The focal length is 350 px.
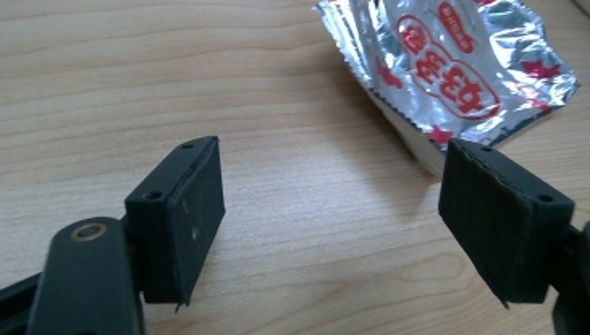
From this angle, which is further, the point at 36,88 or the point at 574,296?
the point at 36,88

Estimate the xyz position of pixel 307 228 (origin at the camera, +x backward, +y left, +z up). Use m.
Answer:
(-0.130, -0.005, -0.023)

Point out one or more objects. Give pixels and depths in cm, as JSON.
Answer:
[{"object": "wrapper", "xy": [455, 57], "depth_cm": 18.4}]

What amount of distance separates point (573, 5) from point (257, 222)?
319 mm

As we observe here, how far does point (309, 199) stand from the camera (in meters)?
0.135

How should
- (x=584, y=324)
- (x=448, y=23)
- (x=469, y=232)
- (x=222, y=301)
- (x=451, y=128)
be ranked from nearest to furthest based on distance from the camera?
1. (x=584, y=324)
2. (x=469, y=232)
3. (x=222, y=301)
4. (x=451, y=128)
5. (x=448, y=23)

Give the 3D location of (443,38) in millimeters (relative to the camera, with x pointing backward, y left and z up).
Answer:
(-184, -80, 70)

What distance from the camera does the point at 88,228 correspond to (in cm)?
7.1

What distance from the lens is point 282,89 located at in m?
0.156

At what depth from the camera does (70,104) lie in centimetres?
12.9

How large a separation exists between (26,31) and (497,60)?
0.730 ft

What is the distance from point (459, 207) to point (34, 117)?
141 mm

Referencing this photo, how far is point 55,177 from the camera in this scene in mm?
117

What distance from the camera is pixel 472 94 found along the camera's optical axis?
176 millimetres

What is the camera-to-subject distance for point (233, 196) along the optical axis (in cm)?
12.8

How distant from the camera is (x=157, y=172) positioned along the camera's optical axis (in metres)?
0.081

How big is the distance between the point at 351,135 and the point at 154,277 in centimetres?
10.3

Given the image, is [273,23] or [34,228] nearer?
[34,228]
